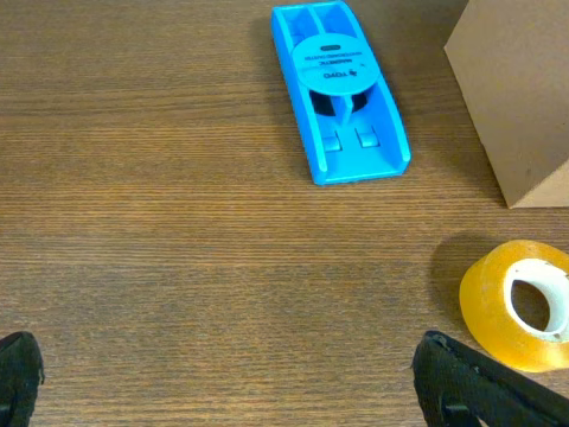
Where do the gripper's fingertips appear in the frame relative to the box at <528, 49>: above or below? Below
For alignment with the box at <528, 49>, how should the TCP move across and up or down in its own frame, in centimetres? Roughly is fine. 15 cm right, 6 cm up
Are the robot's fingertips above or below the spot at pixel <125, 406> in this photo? Above
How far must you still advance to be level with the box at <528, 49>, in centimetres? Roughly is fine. 14 cm
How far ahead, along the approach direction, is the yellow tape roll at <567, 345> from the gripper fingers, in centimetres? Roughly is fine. 5 cm
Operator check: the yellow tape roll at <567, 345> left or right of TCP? Right
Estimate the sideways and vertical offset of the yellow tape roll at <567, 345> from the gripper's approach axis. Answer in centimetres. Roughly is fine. 14 cm right, 5 cm down
